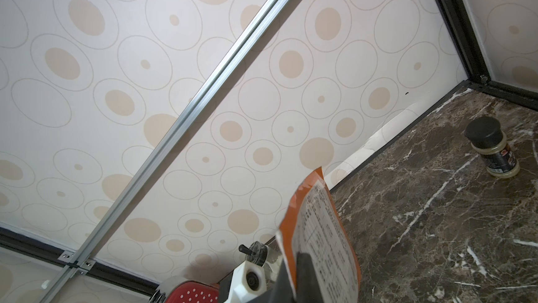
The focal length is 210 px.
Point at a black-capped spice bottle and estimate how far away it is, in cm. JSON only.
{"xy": [484, 133], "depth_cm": 29.9}
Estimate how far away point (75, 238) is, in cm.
65.7
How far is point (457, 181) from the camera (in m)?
0.389
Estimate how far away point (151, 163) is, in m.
0.531
